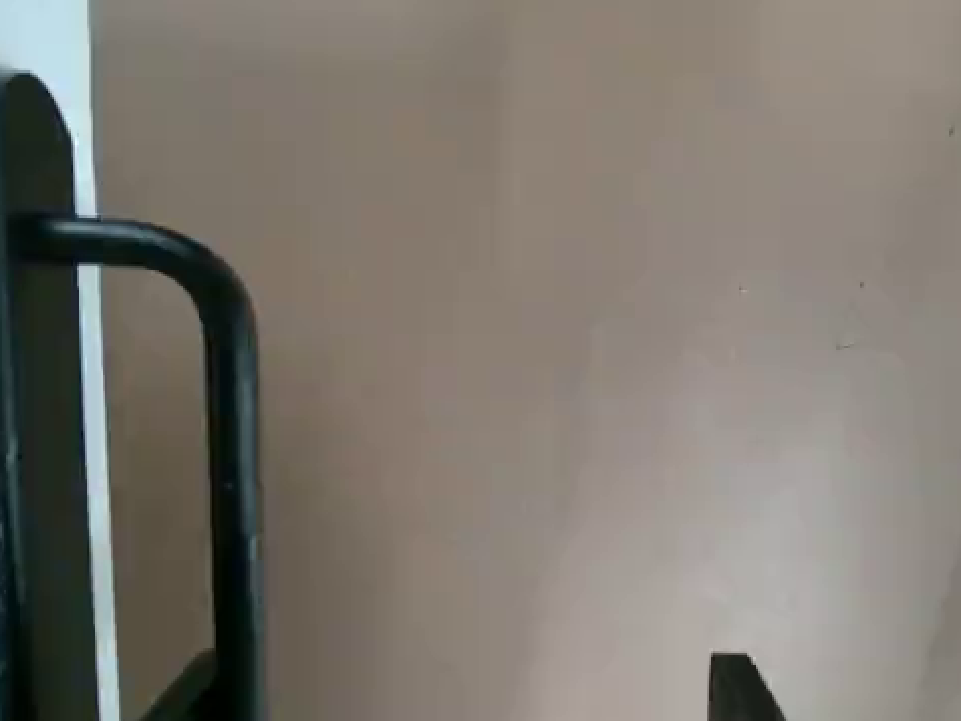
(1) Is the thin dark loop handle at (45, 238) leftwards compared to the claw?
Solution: yes
